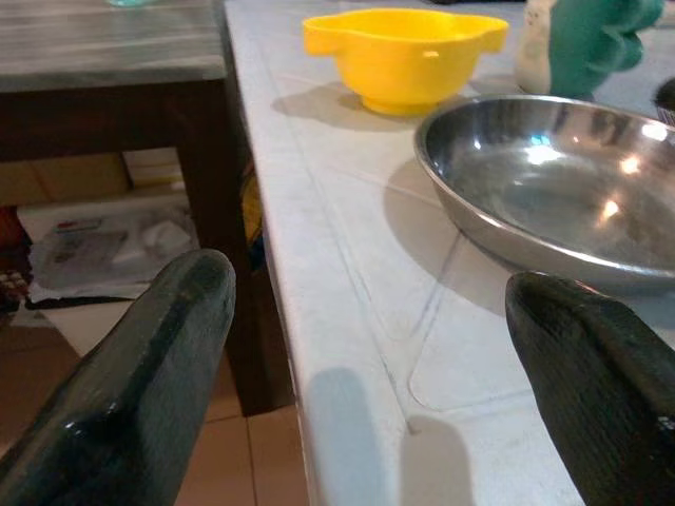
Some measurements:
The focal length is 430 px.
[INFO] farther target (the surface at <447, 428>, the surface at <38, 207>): The surface at <38, 207>
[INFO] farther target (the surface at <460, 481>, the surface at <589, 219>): The surface at <589, 219>
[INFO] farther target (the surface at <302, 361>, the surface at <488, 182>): The surface at <488, 182>
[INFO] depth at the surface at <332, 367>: 14.3 cm
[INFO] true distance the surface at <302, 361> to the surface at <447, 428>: 5.2 cm
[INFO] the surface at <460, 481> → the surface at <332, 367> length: 5.0 cm
